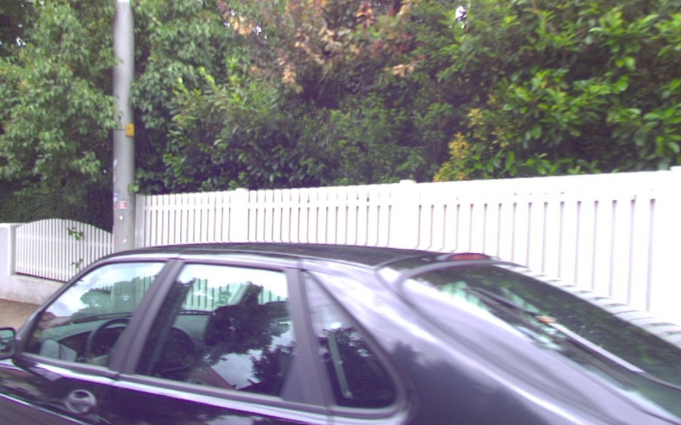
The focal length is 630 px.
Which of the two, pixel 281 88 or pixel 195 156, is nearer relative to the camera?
pixel 281 88

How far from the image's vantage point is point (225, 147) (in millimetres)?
7815

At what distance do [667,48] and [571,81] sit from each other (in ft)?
2.41

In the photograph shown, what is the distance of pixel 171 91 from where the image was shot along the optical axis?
7718mm

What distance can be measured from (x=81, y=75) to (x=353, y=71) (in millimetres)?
3575

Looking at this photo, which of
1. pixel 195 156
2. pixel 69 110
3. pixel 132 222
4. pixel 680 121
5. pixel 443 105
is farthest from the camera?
pixel 195 156

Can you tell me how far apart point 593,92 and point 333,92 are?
2475mm

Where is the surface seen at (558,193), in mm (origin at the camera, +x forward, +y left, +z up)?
(5102, -1667, 142)

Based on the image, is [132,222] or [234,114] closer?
[234,114]

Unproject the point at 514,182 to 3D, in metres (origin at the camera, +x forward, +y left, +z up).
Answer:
(5.28, -1.39, 0.24)

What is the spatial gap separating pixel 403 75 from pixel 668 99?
83.6 inches

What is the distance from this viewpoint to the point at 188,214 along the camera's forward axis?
25.0 feet

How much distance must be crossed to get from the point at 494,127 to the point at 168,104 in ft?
13.4

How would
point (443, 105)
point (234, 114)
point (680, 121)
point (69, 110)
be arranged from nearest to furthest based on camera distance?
1. point (680, 121)
2. point (443, 105)
3. point (234, 114)
4. point (69, 110)

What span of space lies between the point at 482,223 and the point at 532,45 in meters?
1.51

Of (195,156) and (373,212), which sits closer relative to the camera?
(373,212)

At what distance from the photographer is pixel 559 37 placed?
5.16 metres

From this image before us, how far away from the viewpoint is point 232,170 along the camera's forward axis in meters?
7.78

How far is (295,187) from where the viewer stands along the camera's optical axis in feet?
21.6

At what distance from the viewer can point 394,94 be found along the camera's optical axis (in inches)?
234

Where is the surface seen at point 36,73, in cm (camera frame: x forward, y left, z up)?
(738, 371, 165)

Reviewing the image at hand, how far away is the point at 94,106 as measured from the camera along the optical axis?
7394 millimetres

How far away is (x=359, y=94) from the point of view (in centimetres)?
637
